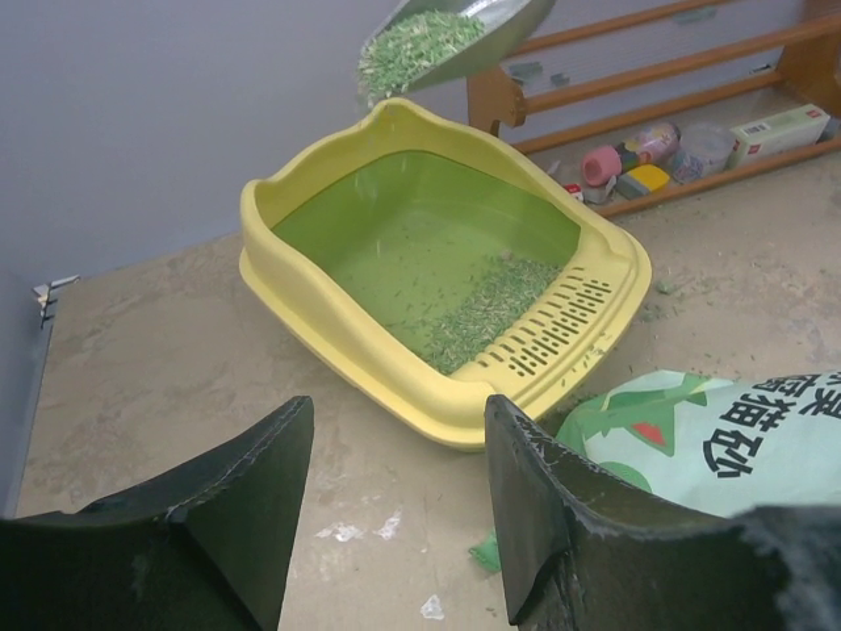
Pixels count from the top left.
In the direction the gripper is pointing, how far off is the scoop?

roughly 26.5 cm

For the next grasp on the scoop, shift left or shift right?

right

